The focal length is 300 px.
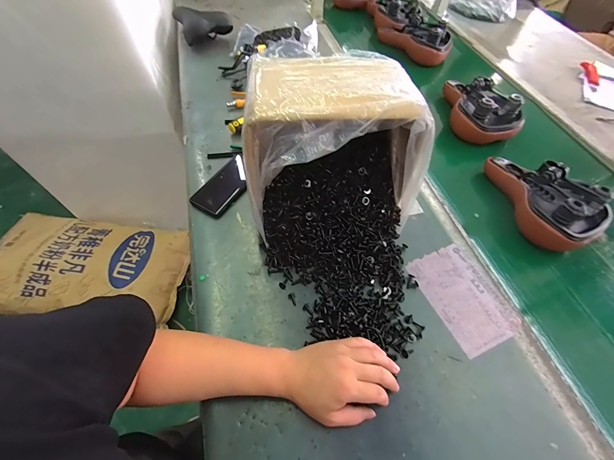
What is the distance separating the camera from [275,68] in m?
0.44

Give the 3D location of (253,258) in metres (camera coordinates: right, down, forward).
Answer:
(-0.100, 0.053, 0.552)

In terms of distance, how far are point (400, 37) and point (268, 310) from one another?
1039mm

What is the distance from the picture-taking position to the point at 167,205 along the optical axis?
1.41 m

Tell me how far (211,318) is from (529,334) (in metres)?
0.52

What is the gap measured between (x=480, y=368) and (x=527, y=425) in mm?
85

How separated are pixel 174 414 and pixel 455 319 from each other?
623mm

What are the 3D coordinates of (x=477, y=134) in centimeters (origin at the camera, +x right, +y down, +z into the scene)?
(43.8, -24.6, 76.3)

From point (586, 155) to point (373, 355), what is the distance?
892mm

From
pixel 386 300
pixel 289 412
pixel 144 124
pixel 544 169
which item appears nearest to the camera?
pixel 289 412

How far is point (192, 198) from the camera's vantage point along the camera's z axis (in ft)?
2.01

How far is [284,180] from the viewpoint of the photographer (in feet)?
1.75

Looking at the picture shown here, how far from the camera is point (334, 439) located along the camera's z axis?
39.8 centimetres

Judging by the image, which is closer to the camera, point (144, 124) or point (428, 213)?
point (428, 213)

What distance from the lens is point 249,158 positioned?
43.3 cm

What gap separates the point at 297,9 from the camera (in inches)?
47.90

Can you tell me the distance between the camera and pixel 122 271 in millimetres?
1074

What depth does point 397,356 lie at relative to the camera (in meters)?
0.46

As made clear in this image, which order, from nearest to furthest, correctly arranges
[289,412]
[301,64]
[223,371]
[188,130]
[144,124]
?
[223,371]
[289,412]
[301,64]
[188,130]
[144,124]

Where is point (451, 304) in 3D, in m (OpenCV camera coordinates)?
(0.250, 0.130, 0.515)

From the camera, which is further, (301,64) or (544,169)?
(544,169)

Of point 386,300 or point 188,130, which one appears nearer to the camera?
point 386,300

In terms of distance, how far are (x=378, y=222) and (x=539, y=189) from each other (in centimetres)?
38.8
